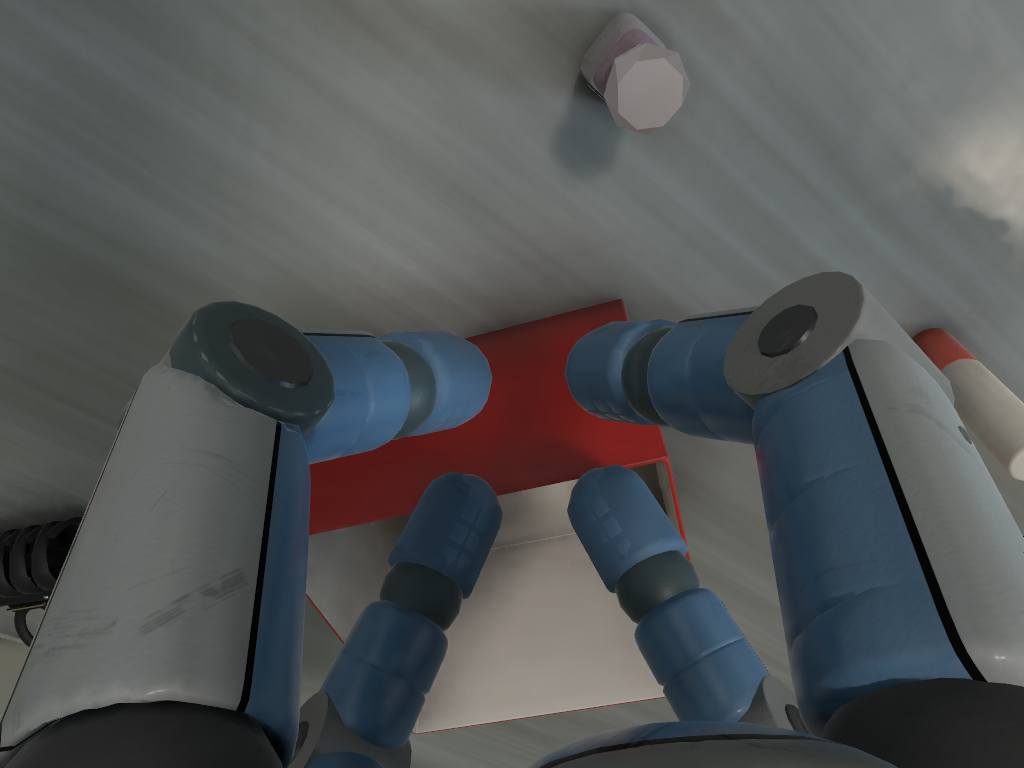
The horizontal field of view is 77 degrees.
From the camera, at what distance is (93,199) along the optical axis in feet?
0.792

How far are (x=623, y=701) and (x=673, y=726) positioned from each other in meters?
0.255

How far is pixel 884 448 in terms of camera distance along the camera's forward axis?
0.206 ft

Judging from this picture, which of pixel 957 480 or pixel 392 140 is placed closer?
pixel 957 480

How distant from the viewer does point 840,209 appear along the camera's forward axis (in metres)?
0.243

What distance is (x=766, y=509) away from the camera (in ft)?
0.240

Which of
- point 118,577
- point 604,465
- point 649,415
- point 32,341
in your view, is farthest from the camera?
point 32,341

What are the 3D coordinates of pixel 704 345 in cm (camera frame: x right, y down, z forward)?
(3.0, -0.6, 10.0)

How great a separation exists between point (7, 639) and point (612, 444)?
42.7 cm

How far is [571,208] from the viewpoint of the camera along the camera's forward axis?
24.3cm

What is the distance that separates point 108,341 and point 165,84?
0.117 metres

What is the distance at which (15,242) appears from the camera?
0.825 ft

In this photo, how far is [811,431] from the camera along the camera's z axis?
0.229 ft

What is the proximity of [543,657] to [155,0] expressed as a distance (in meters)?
0.288

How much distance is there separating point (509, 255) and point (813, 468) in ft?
0.654

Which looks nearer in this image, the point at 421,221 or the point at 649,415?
the point at 649,415

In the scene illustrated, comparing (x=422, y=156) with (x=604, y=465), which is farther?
(x=422, y=156)

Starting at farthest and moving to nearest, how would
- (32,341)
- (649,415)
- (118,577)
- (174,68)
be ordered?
(32,341), (174,68), (649,415), (118,577)

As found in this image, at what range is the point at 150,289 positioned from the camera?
0.263 meters

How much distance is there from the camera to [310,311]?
0.269 metres

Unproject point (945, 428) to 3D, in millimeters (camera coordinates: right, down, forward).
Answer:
(44, 5, 65)

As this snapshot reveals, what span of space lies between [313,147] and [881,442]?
0.218m

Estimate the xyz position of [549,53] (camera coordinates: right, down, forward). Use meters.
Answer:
(0.012, -0.109, 0.212)
